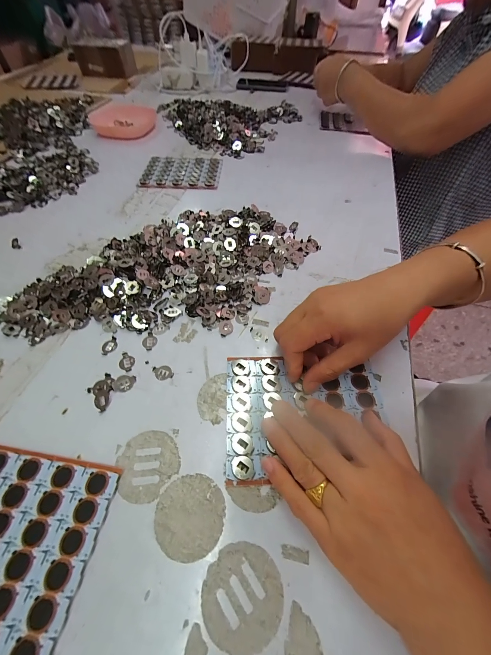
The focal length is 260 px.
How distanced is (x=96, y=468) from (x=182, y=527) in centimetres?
8.6

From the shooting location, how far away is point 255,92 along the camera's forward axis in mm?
815

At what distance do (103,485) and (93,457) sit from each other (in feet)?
0.091

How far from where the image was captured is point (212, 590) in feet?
0.581

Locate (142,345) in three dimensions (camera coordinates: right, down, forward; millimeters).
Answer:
(-114, 21, 287)

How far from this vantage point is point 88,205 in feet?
1.474

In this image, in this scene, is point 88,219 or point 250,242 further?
point 88,219

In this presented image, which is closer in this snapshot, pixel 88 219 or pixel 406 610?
pixel 406 610

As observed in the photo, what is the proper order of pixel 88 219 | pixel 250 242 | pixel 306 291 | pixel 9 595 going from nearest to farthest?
pixel 9 595, pixel 306 291, pixel 250 242, pixel 88 219

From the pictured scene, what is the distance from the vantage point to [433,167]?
57.4 cm

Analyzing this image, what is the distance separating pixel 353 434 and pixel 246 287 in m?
0.204

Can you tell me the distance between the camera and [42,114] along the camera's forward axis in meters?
0.630

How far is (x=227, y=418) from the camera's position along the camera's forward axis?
24.0cm

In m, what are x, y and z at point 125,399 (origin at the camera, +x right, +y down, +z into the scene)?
(-0.117, 0.070, 0.253)

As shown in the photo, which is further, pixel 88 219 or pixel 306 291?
pixel 88 219

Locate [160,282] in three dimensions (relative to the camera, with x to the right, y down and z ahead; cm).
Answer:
(-10.9, -5.8, 33.2)

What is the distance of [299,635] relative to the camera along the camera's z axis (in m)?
0.166

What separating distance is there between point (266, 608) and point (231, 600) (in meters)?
0.024

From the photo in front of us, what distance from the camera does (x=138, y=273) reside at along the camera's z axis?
33.1 centimetres

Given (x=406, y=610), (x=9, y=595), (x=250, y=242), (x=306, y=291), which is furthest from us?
(x=250, y=242)

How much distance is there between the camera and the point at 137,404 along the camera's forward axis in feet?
0.821

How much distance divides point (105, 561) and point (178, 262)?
303 millimetres

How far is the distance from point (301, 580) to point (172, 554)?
93 millimetres
